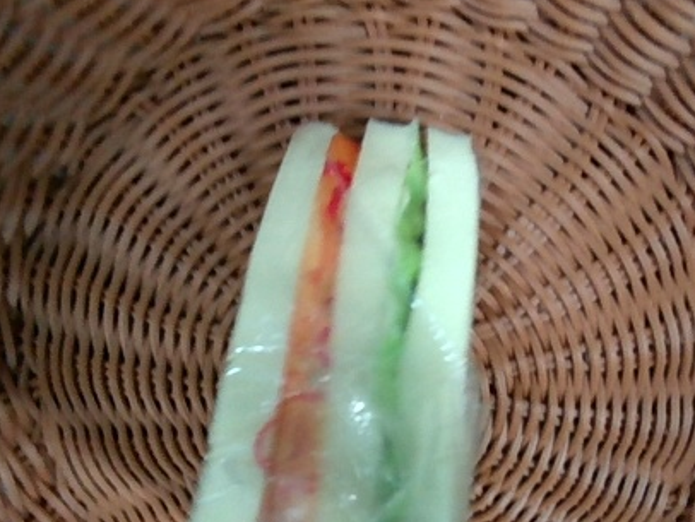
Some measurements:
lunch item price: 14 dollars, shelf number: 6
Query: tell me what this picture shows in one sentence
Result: a plastic-wrapped sandwich with orange-red and green fillings lies in a brown woven wicker basket.
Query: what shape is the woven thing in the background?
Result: round and bowl-like
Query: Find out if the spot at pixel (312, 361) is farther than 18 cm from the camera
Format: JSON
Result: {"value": false}
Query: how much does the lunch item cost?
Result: the lunch item costs 14 dollars.
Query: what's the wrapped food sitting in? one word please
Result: basket
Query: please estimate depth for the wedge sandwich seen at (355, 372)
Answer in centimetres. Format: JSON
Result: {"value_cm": 14.1}
